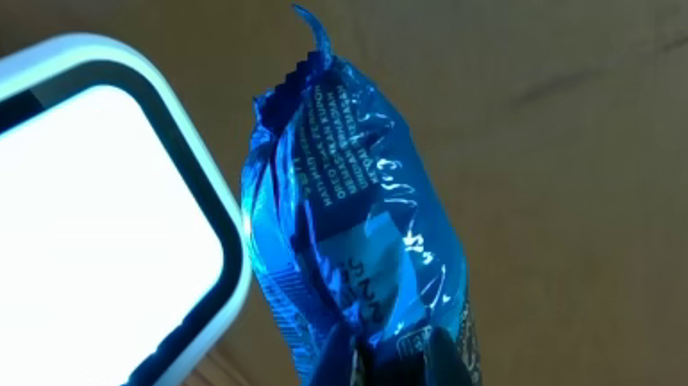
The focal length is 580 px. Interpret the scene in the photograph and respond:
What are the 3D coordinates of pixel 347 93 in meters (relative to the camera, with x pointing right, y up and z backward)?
(0.001, 0.017, -0.097)

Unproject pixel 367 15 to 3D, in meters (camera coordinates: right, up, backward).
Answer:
(0.009, 0.066, -0.210)

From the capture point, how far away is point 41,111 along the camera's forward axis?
0.14 m

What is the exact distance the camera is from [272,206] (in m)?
0.10

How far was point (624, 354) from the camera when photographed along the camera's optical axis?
291 mm

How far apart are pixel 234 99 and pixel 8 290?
0.414 ft

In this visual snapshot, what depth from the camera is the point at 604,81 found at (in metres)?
0.21

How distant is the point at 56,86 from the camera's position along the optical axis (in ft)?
0.45

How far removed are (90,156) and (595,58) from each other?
17.2 cm

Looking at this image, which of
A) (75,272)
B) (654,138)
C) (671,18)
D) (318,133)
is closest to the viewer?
(318,133)

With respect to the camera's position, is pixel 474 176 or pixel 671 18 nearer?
pixel 671 18

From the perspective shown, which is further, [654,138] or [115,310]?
[654,138]

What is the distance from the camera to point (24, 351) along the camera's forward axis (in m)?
0.13

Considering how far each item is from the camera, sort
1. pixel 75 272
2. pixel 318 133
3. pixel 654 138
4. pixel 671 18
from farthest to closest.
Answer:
pixel 654 138 → pixel 671 18 → pixel 75 272 → pixel 318 133

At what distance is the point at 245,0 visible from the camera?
8.39 inches

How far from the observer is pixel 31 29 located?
0.23m

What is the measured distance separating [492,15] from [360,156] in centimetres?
13.6

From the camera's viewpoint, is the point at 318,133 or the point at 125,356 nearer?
the point at 318,133

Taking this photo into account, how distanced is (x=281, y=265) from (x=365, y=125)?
2.6cm

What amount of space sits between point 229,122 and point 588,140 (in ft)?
0.48

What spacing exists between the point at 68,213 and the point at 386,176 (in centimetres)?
8.4

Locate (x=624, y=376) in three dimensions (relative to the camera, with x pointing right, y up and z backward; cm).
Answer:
(14.7, -9.6, -29.9)

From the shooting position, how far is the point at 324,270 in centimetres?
8.8
